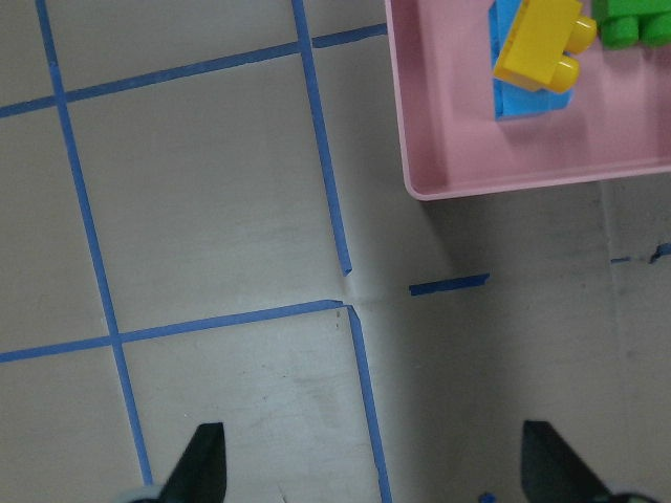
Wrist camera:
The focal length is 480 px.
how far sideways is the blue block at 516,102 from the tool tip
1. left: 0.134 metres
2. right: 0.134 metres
2. right: 0.134 metres
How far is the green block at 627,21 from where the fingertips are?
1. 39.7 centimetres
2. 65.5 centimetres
1. 39.7 centimetres
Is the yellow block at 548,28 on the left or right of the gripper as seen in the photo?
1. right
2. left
1. right
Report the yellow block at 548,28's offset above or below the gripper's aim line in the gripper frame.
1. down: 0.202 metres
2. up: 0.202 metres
2. up: 0.202 metres
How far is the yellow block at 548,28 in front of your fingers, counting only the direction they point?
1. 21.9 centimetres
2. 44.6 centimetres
1. 21.9 centimetres
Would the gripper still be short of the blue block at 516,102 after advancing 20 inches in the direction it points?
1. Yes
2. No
2. No
